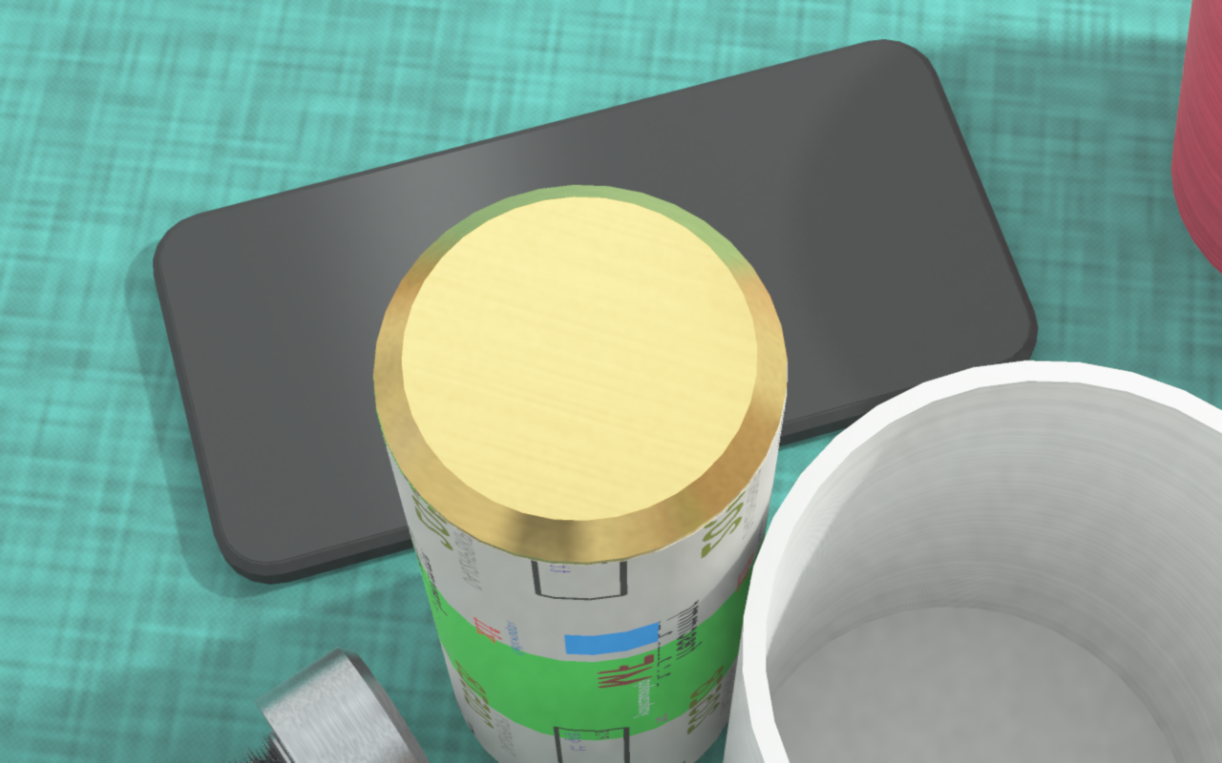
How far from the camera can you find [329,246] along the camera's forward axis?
16.87 inches

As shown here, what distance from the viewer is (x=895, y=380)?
41.6 centimetres

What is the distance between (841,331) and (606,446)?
152mm

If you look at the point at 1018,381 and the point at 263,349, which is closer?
the point at 1018,381

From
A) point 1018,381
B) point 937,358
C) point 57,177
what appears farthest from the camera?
point 57,177

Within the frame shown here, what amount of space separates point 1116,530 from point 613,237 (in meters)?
0.11

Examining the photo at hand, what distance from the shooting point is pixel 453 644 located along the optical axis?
33.9cm

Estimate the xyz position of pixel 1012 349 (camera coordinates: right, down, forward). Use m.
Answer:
(0.076, -0.006, 0.418)

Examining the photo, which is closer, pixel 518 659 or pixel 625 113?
pixel 518 659

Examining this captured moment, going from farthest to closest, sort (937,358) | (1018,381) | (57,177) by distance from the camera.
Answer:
(57,177) → (937,358) → (1018,381)

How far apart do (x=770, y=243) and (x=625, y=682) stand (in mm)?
129

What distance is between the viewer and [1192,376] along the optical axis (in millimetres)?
424

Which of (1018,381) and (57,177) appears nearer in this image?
(1018,381)

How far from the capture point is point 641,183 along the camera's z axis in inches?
17.06

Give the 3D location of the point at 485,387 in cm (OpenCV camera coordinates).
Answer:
(-1.6, 0.1, 27.9)

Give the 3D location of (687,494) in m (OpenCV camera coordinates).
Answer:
(0.009, 0.014, 0.273)

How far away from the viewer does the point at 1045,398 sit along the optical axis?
1.031ft

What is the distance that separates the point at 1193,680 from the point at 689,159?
14.1cm

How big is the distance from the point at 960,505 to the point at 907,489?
17mm

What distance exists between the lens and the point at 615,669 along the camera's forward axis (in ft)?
1.04

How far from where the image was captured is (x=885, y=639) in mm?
400

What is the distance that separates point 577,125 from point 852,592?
11.7 cm

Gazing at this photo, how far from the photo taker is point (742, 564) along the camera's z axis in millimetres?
309
